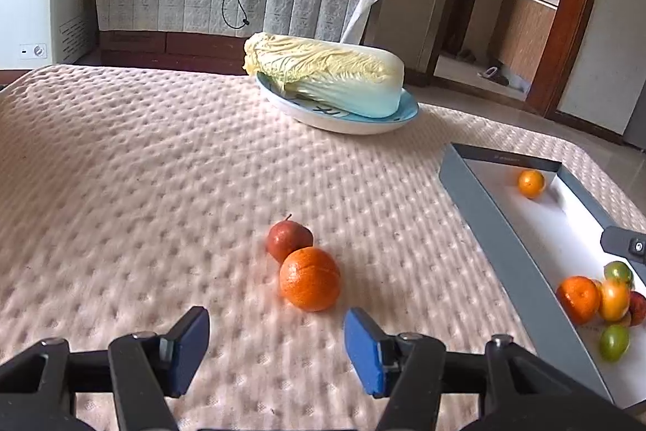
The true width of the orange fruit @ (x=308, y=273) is 37 millimetres.
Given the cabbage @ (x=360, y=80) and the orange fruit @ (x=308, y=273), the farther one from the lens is the cabbage.
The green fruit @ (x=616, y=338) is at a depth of 227 millimetres.
